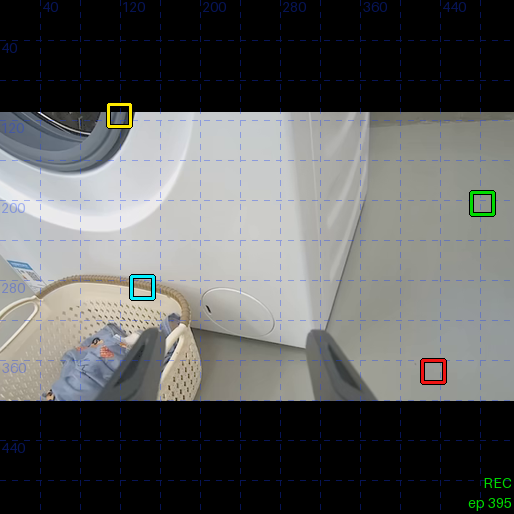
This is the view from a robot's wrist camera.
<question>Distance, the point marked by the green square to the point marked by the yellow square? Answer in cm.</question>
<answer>64.3</answer>
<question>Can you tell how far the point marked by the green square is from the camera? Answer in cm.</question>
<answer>69.4</answer>
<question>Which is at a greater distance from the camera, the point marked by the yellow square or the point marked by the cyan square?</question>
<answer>point marked by the cyan square</answer>
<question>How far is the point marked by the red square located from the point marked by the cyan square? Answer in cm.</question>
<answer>40.1</answer>
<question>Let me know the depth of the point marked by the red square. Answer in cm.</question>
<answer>46.2</answer>
